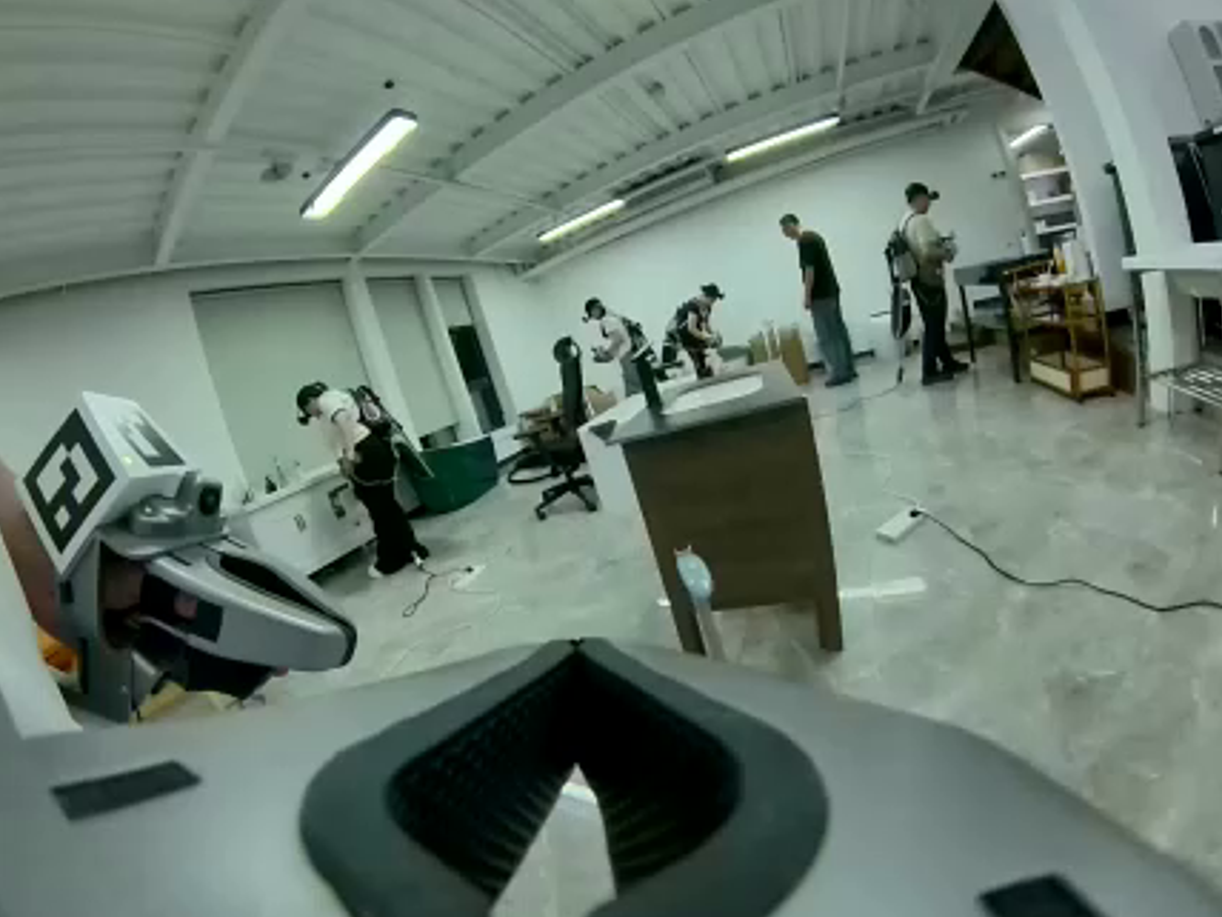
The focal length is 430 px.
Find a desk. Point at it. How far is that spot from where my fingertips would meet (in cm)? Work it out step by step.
Where the fingertips would meet: pixel (561, 629), depth ≈ 10.7 cm
Desk: pixel (735, 489), depth ≈ 99.8 cm
Ahead = object depth - fingertip depth = 99.8 - 10.7 = 89.1 cm
Right of the fingertips ≈ 35.8 cm
Down from the fingertips ≈ 10.0 cm
Distance = √(ahead² + right² + down²) = √(89.1² + 35.8² + 10.0²) = 96.5 cm
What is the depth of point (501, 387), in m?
5.18
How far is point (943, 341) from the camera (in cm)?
281.1
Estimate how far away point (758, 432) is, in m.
0.94
